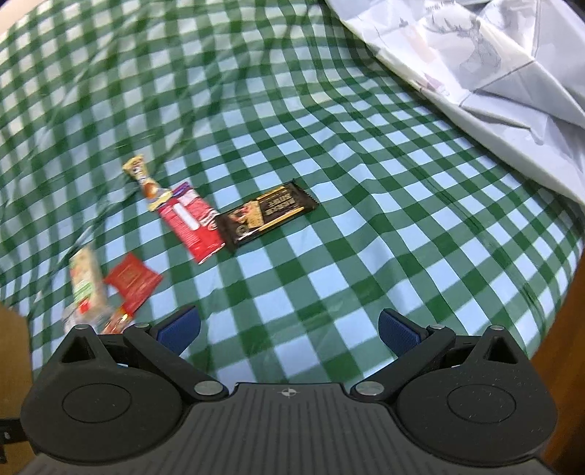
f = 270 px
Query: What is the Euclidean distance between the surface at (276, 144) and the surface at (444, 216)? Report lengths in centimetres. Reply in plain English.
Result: The distance from the surface at (276, 144) to the surface at (444, 216) is 27.3 cm.
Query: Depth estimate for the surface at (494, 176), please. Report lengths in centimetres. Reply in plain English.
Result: Along the camera's viewing axis, the surface at (494, 176) is 33.8 cm out.
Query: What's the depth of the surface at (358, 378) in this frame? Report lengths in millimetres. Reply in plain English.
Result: Measured from the camera, the surface at (358, 378) is 213 mm away.
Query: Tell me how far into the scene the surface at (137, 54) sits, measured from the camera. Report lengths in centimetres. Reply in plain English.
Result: From where the picture was taken, the surface at (137, 54) is about 32.4 cm away.
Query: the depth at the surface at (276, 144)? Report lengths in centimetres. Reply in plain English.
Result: The distance from the camera to the surface at (276, 144) is 41.6 cm.
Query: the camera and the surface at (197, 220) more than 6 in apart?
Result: Yes.
